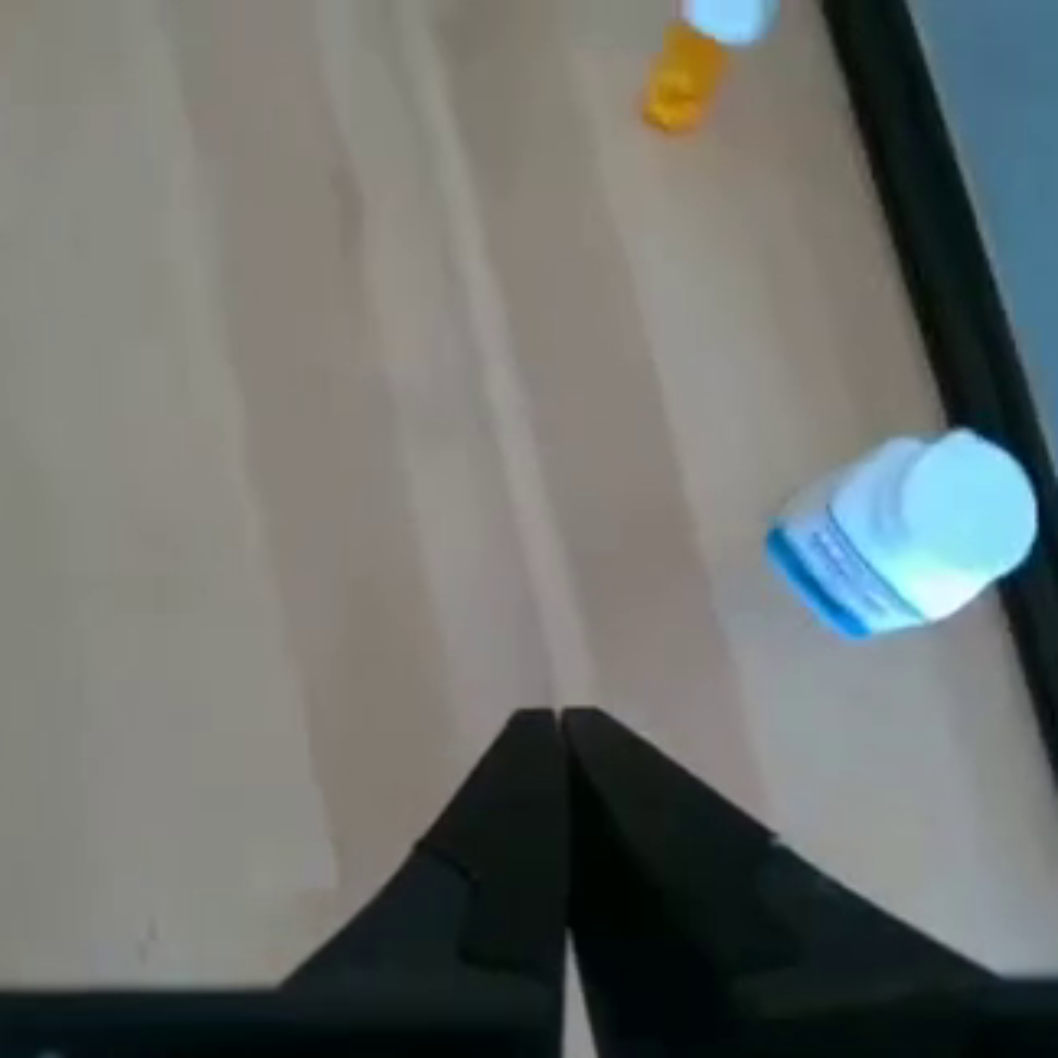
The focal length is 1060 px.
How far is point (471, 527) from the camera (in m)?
0.346
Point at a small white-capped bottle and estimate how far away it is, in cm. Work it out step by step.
Pixel: (899, 537)
Edge pixels: (864, 459), (953, 607)
Size in the image = √((953 - 864)² + (607 - 459)²) = 173 px
Physical size ≈ 4.9 cm
Distance = focal length · physical size / size in the image = 1060 · 4.9 / 173 = 30.0 cm
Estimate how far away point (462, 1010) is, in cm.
3.5
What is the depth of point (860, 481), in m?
0.302
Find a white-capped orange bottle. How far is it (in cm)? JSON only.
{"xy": [697, 83], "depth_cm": 35.5}
